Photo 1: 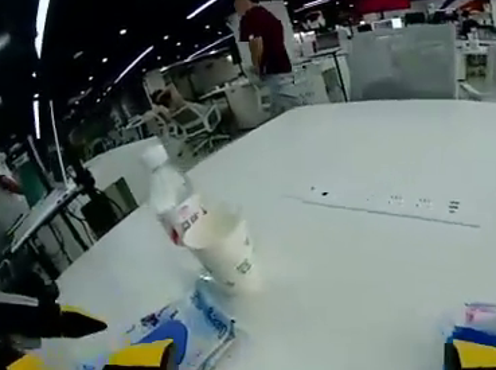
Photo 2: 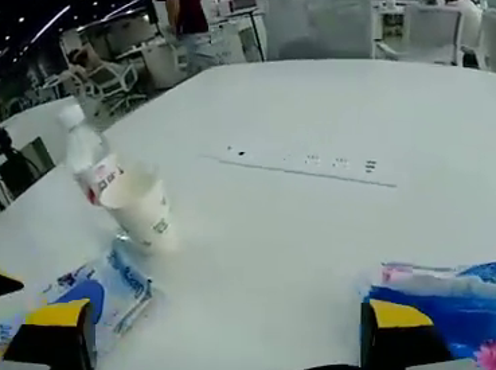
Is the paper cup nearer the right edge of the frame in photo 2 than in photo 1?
no
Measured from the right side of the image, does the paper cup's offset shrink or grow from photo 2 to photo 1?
shrink
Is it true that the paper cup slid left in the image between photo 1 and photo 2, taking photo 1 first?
yes
